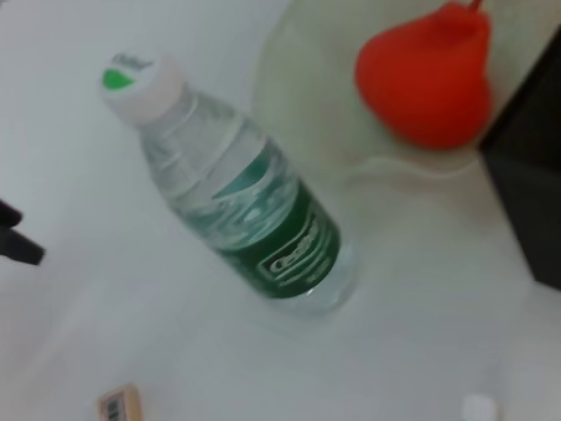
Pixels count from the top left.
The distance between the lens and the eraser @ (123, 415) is 42.1 centimeters.
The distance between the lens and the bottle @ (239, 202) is 34.4 centimeters.
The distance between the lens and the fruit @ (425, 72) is 40.4 centimeters.
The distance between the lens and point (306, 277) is 38.5 centimeters.
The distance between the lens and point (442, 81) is 39.9 centimeters.
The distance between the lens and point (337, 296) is 40.7 centimeters.
